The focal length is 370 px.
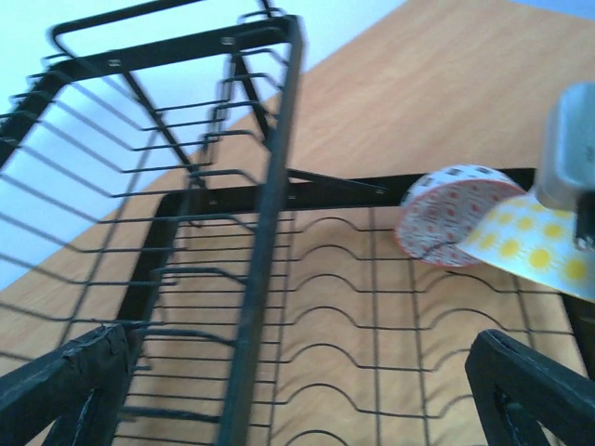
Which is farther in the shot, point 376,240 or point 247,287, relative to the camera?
point 376,240

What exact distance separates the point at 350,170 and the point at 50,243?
43.0 centimetres

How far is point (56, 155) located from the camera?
1.460ft

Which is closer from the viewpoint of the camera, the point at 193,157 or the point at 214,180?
the point at 214,180

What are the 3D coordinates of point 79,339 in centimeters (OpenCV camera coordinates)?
(-4.8, 2.7, 8.1)

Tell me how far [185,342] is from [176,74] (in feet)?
1.121

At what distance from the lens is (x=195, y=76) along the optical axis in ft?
1.655

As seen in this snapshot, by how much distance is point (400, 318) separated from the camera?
0.359m

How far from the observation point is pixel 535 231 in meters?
0.205

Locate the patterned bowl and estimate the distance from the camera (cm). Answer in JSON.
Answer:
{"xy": [451, 214], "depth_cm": 32.1}

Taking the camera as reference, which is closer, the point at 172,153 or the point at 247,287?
the point at 247,287

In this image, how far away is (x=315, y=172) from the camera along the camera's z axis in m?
0.490

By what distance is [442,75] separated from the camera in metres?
0.541

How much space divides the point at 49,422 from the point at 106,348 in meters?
0.019

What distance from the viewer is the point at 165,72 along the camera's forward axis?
0.473 m

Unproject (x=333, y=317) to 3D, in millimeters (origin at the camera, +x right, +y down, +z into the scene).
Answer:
(40, 100, 374)

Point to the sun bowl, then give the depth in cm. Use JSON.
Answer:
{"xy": [530, 255], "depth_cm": 20.0}

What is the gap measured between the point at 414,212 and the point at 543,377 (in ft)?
0.867

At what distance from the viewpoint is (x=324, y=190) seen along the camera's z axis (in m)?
0.398
